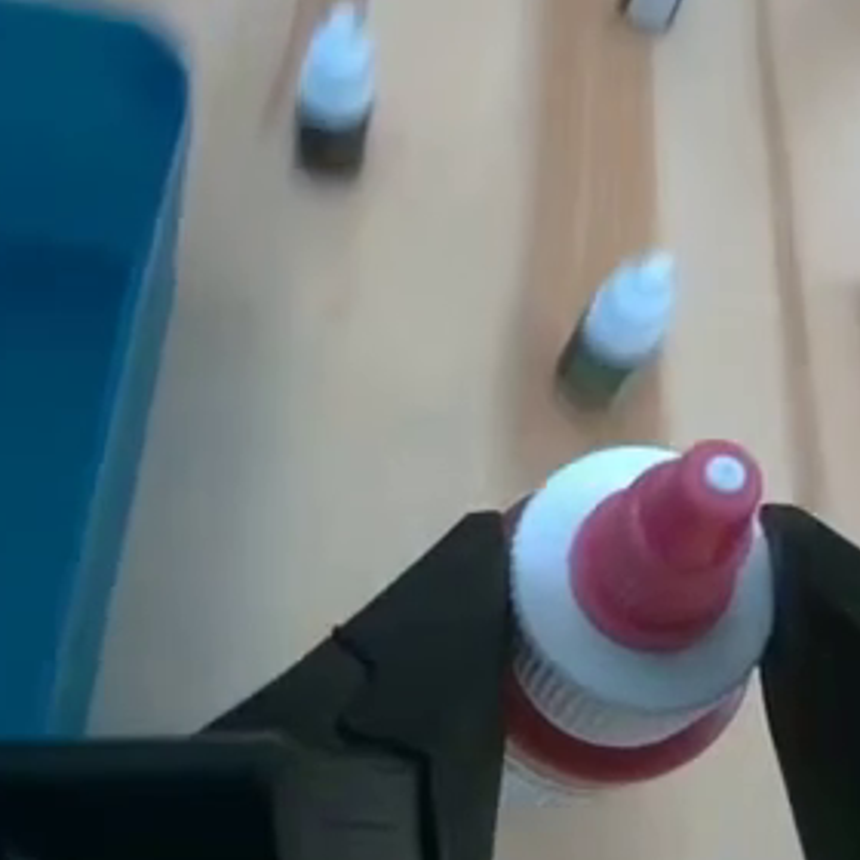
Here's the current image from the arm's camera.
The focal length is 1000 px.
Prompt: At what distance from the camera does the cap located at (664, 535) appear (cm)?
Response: 8.3 cm.

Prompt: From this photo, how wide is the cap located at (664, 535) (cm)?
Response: Best guess: 1.4 cm.

